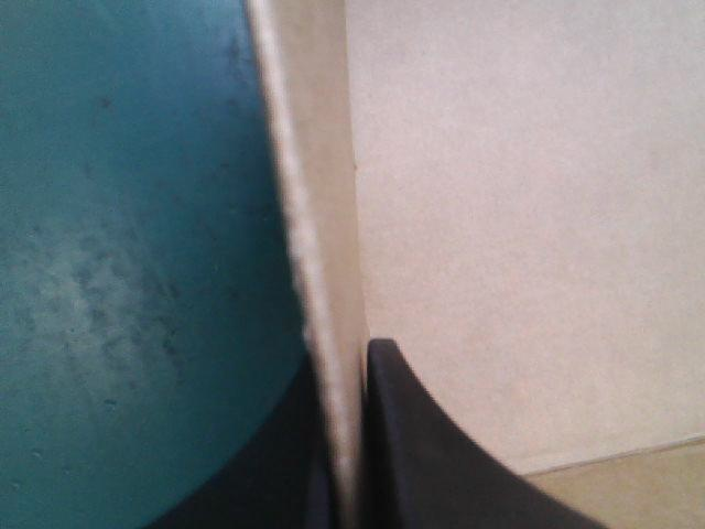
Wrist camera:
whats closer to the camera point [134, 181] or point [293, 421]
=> point [293, 421]
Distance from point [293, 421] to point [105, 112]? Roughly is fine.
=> 11 cm
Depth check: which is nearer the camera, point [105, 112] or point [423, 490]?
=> point [423, 490]
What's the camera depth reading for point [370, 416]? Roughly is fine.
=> 10 cm
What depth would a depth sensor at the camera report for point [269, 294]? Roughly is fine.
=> 17 cm
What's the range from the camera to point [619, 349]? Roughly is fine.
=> 18 cm
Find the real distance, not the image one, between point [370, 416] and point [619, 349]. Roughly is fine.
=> 11 cm
